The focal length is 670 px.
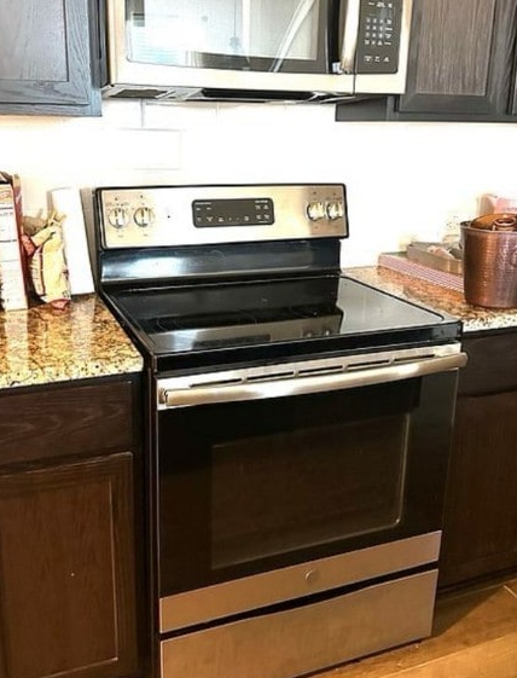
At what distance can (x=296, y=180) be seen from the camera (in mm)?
2018

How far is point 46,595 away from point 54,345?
0.54 metres

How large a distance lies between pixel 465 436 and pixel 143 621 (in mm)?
919

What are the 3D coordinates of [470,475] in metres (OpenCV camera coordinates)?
(0.57, 0.36, 1.83)

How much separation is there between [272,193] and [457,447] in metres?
0.84

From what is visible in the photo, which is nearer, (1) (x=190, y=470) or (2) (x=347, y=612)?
(1) (x=190, y=470)

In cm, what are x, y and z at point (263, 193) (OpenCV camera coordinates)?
(2, -41, 187)

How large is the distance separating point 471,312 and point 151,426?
867 mm

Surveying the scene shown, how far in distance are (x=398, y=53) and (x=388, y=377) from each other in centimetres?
81

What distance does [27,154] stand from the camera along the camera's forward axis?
1704 mm

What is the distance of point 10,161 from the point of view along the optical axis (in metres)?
1.69

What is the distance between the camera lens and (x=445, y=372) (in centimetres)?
159

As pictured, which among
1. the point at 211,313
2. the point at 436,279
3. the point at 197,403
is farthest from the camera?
the point at 436,279

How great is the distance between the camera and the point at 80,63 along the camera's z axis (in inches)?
55.9

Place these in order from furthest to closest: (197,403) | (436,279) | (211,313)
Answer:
(436,279)
(211,313)
(197,403)

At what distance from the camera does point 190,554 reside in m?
1.46

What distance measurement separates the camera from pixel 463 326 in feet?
5.36

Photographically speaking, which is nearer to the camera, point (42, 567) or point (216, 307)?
point (42, 567)

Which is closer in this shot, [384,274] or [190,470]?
[190,470]

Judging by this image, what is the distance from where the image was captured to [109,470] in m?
1.42

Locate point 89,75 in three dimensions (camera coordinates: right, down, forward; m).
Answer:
(-0.37, -0.58, 1.44)

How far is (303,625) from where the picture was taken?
1647mm

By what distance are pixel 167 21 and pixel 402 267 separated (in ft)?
3.48
